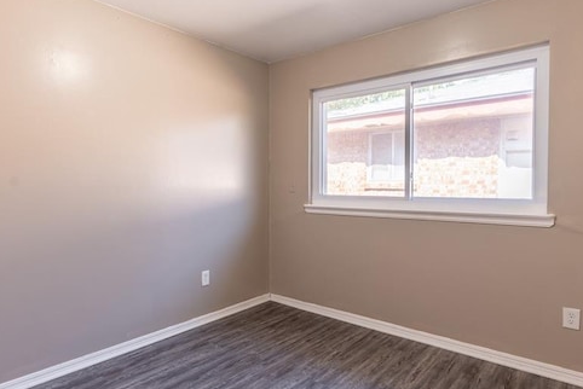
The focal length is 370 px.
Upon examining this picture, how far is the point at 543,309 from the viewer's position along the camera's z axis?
7.86ft

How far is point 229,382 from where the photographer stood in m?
2.21

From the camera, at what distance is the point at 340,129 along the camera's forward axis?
340cm

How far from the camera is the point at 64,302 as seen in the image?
7.26ft

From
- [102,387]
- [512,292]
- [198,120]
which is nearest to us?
[102,387]

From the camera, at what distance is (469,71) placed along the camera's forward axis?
2.67m

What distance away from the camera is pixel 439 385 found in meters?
2.24

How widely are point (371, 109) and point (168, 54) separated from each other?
169 cm

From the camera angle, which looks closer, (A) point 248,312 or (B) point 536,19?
(B) point 536,19

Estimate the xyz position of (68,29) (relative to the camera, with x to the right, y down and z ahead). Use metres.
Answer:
(-1.36, -1.01, 2.19)

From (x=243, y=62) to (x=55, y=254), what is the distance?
223 cm

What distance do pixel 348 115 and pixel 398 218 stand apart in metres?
1.02

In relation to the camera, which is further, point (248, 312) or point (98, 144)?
point (248, 312)

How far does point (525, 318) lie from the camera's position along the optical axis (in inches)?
96.5

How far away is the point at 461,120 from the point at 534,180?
0.61 meters

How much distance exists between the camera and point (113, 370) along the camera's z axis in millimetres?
2284

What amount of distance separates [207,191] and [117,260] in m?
0.91

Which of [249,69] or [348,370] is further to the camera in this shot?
[249,69]

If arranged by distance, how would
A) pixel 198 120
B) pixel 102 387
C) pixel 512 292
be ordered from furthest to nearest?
pixel 198 120, pixel 512 292, pixel 102 387

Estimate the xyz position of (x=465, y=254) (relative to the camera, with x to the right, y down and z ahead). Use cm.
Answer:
(118, 41, 266)

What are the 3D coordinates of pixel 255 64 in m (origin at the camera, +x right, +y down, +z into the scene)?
(-0.35, -1.23, 3.53)

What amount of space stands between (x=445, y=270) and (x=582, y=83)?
139 centimetres

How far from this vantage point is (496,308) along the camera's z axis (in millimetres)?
2550
